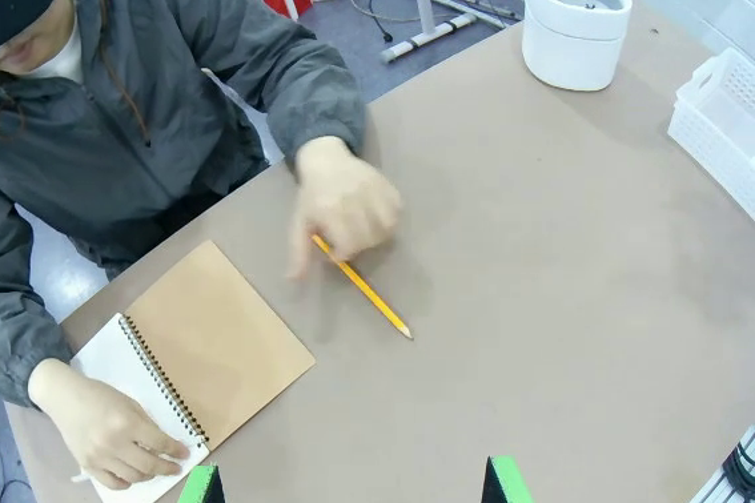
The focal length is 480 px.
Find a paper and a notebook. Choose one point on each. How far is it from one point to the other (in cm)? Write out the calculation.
Paper: at (227, 350), depth: about 50.1 cm
Notebook: at (200, 350), depth: about 50.7 cm
Gap in the image plane: about 3.1 cm
Depth gap = 50.7 - 50.1 = 0.6 cm
Total distance = sqrt(gap in the image plane^2 + depth gap^2) = sqrt(3.1^2 + 0.6^2) = 3.2 cm
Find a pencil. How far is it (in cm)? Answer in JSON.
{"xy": [389, 313], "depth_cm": 47.2}
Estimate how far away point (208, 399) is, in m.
0.485
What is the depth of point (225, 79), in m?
0.563
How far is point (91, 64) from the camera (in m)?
0.427
